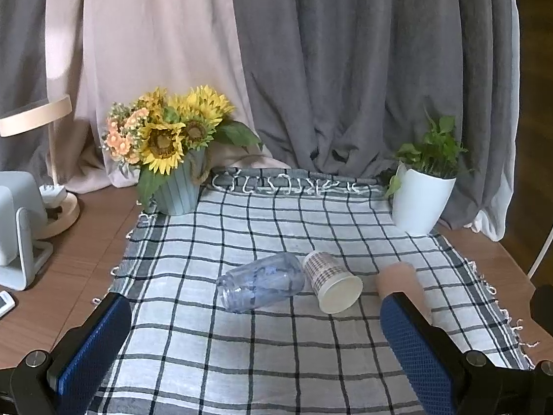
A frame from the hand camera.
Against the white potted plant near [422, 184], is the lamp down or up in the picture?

up

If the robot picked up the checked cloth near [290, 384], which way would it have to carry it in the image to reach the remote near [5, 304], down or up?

up

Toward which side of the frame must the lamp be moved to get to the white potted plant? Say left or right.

right

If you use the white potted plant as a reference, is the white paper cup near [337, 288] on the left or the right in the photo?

left

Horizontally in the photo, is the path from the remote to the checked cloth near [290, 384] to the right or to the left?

right

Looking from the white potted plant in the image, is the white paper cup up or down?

down

